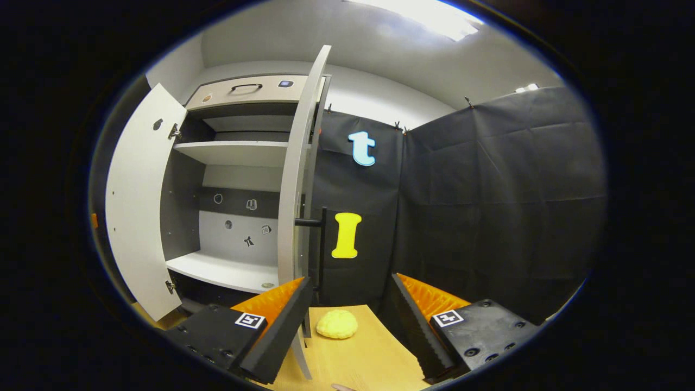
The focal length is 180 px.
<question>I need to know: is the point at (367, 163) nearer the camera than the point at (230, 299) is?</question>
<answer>no</answer>
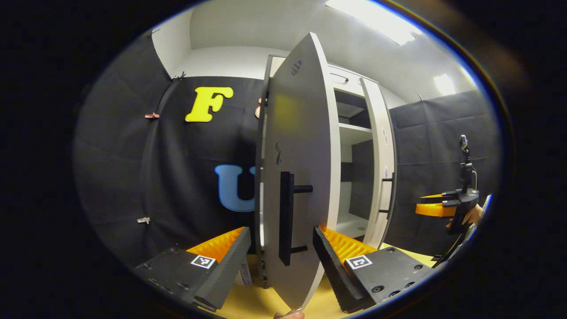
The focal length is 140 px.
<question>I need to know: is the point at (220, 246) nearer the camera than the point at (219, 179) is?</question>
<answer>yes</answer>
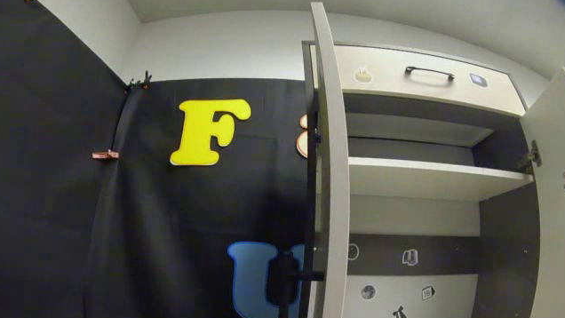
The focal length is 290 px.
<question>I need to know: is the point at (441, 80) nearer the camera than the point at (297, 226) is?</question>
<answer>yes</answer>
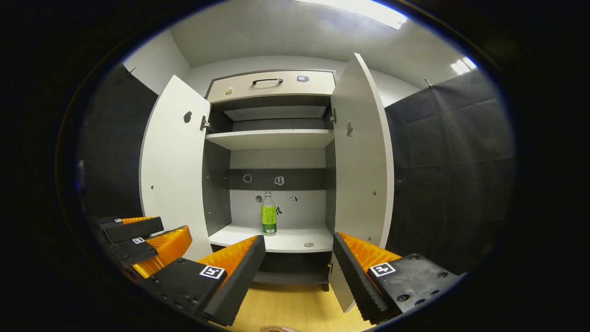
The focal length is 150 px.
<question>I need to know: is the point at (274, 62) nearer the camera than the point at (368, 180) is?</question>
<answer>no</answer>
